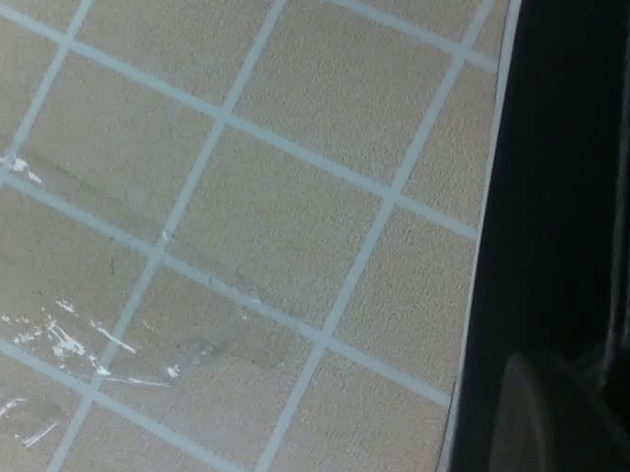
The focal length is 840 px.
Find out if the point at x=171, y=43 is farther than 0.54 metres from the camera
no
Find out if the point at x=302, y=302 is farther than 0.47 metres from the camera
no
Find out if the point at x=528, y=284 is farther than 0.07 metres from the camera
yes
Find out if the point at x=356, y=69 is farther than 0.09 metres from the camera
yes
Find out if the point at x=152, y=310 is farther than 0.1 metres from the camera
yes
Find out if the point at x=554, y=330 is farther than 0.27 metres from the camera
no
